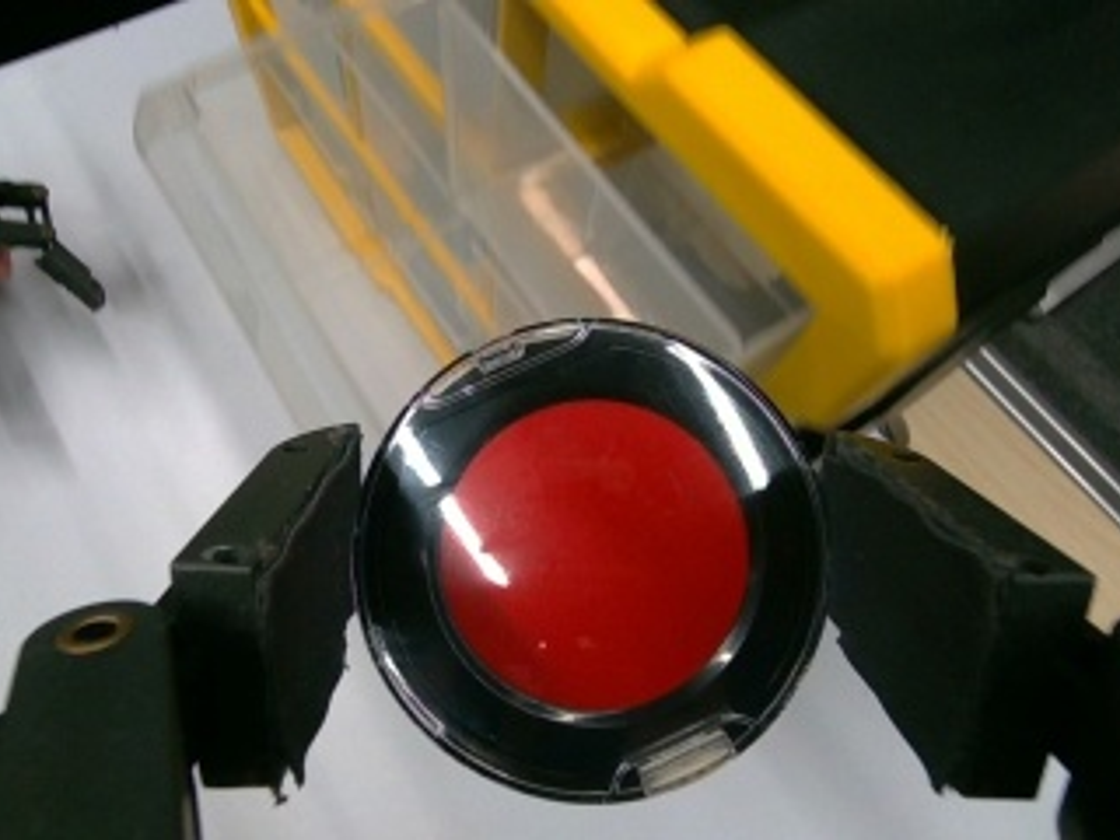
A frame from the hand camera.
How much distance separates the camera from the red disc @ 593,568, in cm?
About 8.2 centimeters.
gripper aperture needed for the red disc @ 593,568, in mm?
About 33 millimeters.
